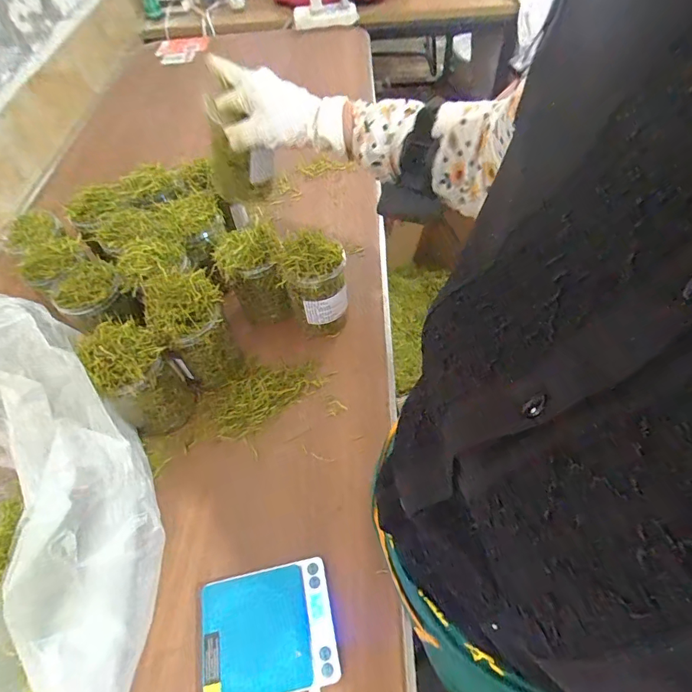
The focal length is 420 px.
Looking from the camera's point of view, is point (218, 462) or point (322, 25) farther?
point (322, 25)

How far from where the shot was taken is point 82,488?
379 mm

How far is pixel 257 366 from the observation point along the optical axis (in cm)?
59.4

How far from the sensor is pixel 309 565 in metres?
0.438

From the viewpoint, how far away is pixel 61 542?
1.150 ft

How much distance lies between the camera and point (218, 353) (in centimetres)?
53.7

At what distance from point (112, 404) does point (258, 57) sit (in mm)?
1246

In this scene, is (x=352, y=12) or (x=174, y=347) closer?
(x=174, y=347)

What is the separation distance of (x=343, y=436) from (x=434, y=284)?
3.009 feet

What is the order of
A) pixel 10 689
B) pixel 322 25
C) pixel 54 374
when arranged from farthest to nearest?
pixel 322 25 > pixel 54 374 > pixel 10 689

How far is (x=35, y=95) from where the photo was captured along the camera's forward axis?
0.901m

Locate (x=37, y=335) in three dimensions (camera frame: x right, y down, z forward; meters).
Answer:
(-0.327, -0.012, 0.446)

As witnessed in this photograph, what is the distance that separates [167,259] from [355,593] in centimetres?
45.2

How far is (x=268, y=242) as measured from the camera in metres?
0.552

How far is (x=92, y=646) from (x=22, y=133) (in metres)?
0.969

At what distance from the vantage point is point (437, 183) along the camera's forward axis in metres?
0.437

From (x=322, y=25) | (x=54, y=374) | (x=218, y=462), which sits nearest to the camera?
(x=54, y=374)

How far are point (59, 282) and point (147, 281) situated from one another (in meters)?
0.125

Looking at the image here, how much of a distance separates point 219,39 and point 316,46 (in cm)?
28.3

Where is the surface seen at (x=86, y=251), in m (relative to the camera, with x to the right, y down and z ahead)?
(-0.355, -0.130, 0.576)

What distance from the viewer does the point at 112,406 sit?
477 mm

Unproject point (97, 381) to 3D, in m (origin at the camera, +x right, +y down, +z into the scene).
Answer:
(-0.261, 0.037, 0.442)

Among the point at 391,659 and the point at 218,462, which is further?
the point at 218,462
